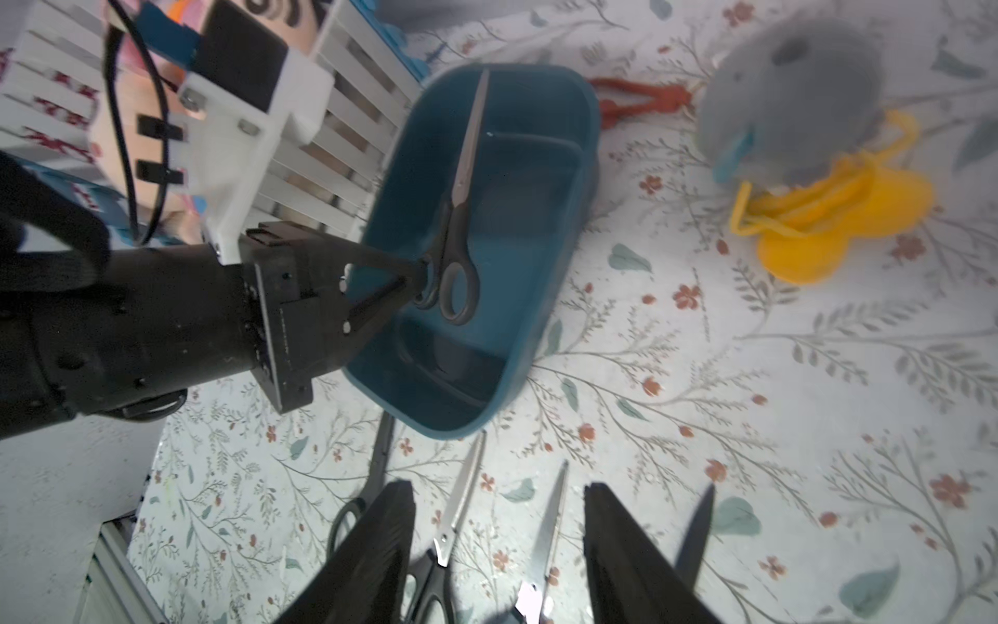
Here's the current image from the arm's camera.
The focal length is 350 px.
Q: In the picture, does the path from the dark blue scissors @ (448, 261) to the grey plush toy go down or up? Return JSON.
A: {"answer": "up"}
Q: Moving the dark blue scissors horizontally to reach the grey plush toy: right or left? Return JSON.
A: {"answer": "right"}
